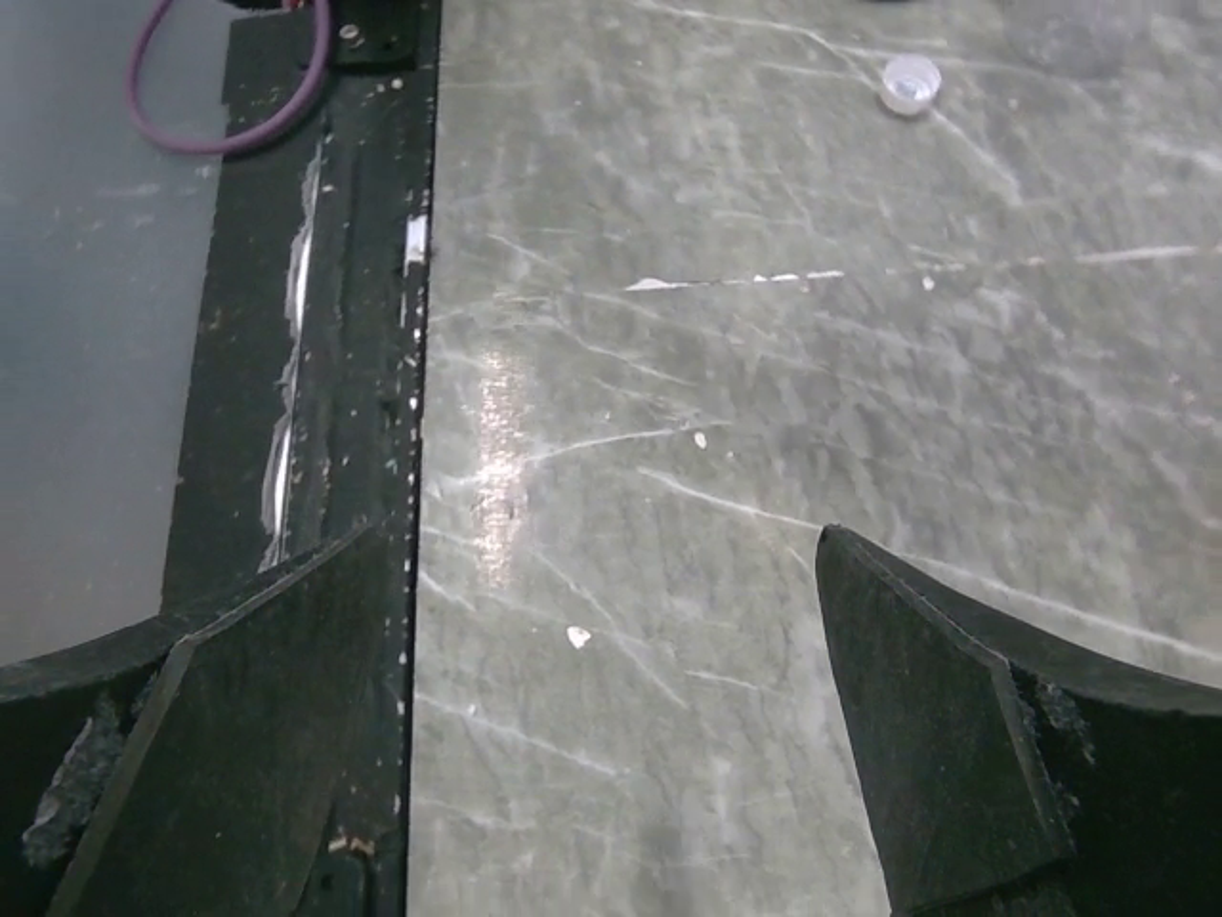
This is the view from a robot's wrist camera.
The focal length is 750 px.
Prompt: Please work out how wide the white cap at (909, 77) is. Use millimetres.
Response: 31 millimetres

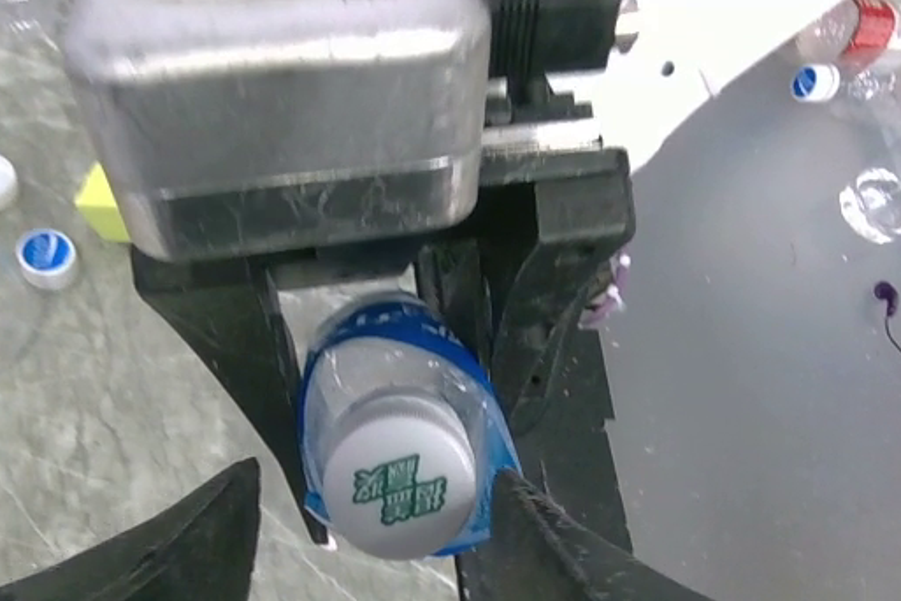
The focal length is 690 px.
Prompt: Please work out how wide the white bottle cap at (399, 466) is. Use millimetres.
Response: 29 millimetres

